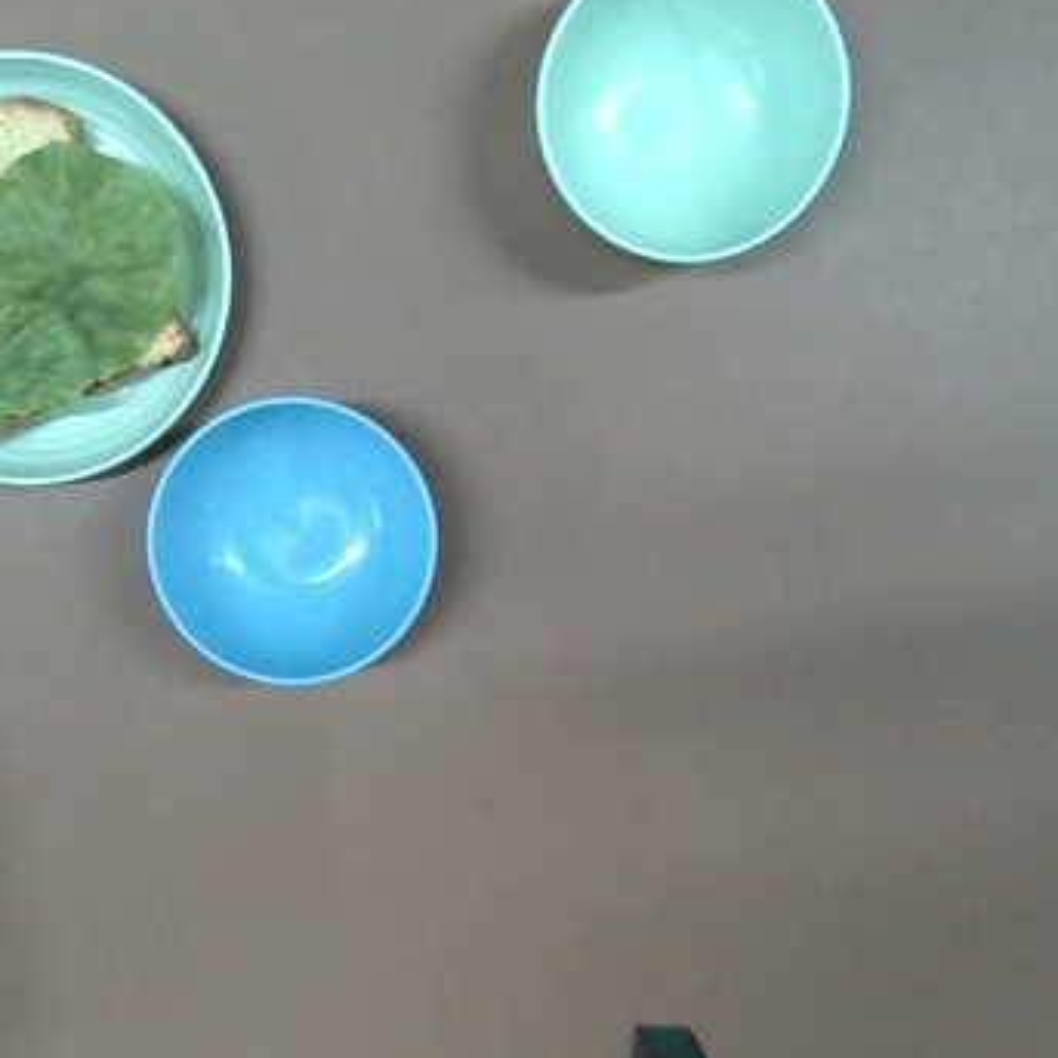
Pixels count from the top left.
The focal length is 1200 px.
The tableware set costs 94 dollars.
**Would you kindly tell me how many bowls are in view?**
Two bowls

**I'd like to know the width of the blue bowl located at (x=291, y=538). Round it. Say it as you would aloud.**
Fourteen centimetres.

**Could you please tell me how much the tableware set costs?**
The tableware set costs 94 dollars.

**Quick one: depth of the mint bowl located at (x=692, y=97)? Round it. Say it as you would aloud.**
Fifty-five centimetres.

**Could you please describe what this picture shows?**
A blue bowl and a mint green bowl, both empty, sit on a grey-brown surface near a mint plate holding bread topped with a green leaf that looks like lettuce.

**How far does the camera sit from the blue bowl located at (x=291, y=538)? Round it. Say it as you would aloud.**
Sixty centimetres.

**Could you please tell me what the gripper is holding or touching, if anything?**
Nothing visible

